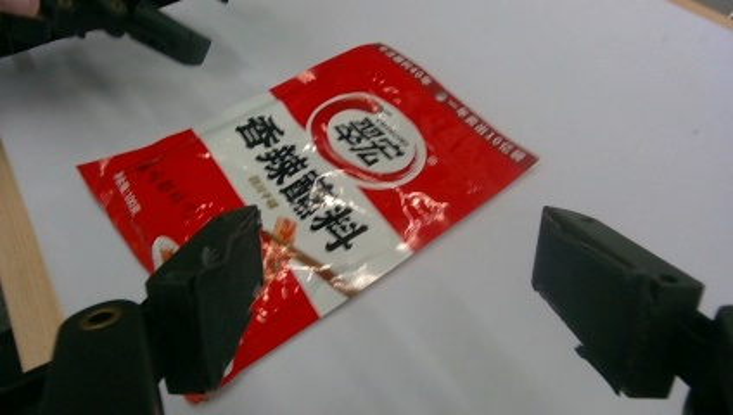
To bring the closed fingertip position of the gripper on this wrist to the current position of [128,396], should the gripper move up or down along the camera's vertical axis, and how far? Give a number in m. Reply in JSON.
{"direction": "down", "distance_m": 0.018}

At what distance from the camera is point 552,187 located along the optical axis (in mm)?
230

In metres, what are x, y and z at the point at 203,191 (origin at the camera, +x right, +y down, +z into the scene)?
(-0.090, -0.009, 0.208)

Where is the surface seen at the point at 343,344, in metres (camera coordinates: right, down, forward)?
(-0.011, 0.067, 0.183)

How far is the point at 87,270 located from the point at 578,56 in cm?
36.4

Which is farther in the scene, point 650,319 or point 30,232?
point 30,232

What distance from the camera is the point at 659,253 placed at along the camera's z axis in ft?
0.68

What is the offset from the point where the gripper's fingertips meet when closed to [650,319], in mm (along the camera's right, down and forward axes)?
(41, 13, -47)

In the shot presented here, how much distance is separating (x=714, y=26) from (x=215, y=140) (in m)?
0.41

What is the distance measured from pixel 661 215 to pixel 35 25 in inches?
15.86

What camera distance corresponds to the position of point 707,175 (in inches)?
9.30

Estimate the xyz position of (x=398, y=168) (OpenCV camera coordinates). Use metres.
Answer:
(0.020, -0.023, 0.225)

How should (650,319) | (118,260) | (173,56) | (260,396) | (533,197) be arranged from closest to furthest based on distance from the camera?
(650,319) < (260,396) < (118,260) < (533,197) < (173,56)

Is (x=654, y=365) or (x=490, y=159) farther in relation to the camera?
(x=490, y=159)

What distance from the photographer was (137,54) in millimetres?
289

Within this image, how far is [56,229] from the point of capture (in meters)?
0.21

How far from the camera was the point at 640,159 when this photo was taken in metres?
0.24

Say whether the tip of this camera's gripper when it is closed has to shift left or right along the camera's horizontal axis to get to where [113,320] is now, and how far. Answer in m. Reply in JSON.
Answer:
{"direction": "left", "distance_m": 0.050}

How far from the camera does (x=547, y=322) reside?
0.619 feet

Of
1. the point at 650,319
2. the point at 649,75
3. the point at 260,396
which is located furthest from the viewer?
the point at 649,75

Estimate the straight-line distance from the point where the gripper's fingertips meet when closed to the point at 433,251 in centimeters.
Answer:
10.2

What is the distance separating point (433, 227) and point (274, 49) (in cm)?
19.4

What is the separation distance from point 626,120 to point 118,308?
0.31 m

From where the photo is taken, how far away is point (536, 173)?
23.6 centimetres

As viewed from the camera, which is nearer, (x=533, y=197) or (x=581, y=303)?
(x=581, y=303)

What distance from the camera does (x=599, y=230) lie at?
8.1 centimetres

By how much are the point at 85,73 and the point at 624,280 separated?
350 mm
